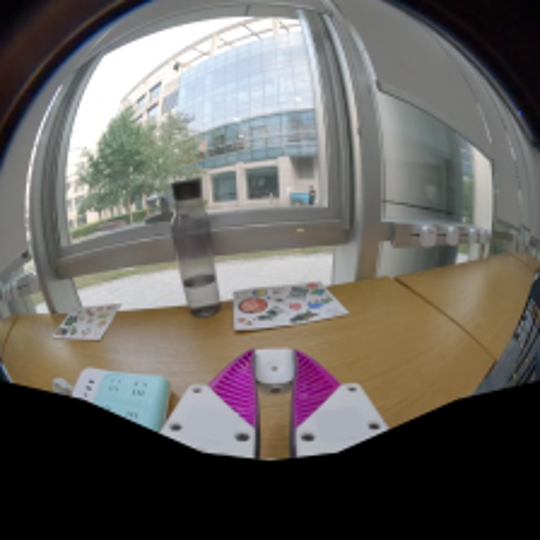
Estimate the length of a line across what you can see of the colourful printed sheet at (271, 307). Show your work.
Real span ≈ 20.2 cm
Edge pixels: (235, 311), (336, 300)
Span in the image = sqrt((336 - 235)^2 + (311 - 300)^2) = 102 px
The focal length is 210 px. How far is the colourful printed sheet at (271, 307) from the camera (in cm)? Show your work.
Depth = focal length * real span / span in the image = 210 * 20.2 / 102 = 41.6 cm
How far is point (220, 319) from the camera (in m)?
0.377
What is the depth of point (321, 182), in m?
0.487
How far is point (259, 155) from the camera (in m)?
0.452
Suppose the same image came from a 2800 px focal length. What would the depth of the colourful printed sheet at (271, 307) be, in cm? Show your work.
Depth = focal length * real span / span in the image = 2800 * 20.2 / 102 = 554.5 cm
